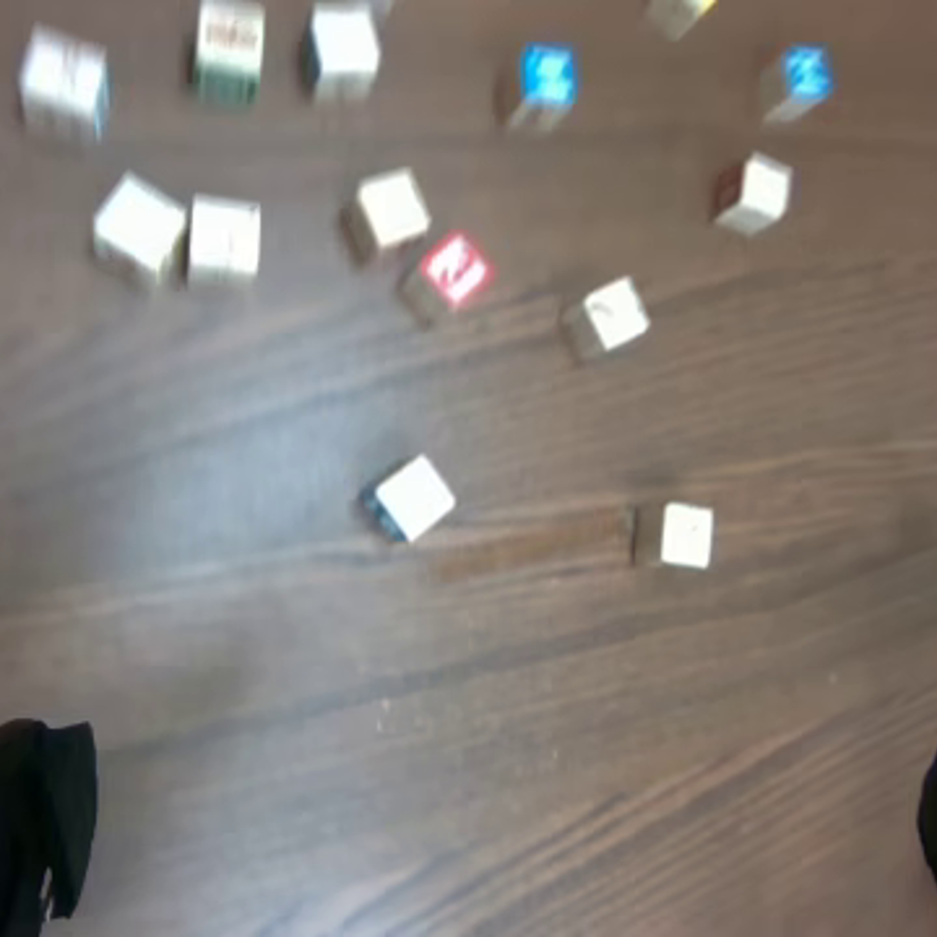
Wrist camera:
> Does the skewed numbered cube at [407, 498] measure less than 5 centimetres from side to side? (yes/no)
Yes
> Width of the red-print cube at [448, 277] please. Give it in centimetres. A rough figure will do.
4
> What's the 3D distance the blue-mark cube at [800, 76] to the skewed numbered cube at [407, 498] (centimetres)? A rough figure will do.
38
